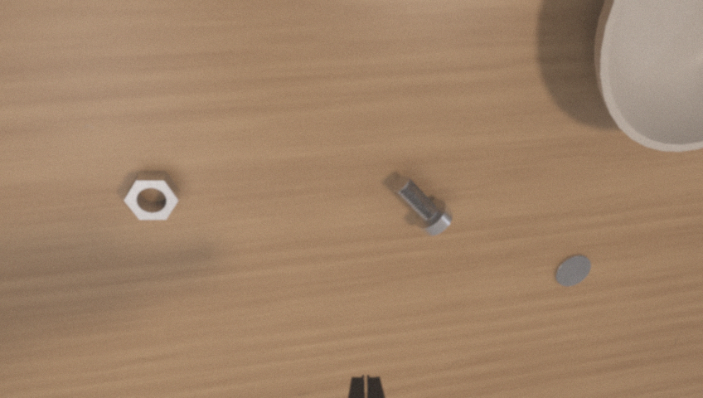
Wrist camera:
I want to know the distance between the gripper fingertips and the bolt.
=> 9.1 cm
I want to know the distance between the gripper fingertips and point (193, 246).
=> 10.4 cm
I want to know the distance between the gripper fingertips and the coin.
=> 16.1 cm
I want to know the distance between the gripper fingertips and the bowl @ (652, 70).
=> 17.3 cm
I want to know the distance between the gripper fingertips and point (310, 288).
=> 9.8 cm
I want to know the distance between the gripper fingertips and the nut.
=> 10.7 cm
